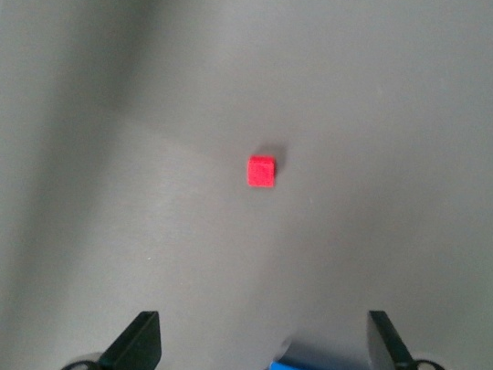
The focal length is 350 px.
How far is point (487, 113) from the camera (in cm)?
50.1
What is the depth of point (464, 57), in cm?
47.6
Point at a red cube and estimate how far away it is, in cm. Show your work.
Location: (262, 165)
Edges: (261, 155), (261, 186)
Apparent size = 186 − 155 = 31 px
True size ≈ 4.5 cm
Depth = focal length × true size ÷ apparent size = 350 × 4.5 ÷ 31 = 50.8 cm
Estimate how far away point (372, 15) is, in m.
0.46
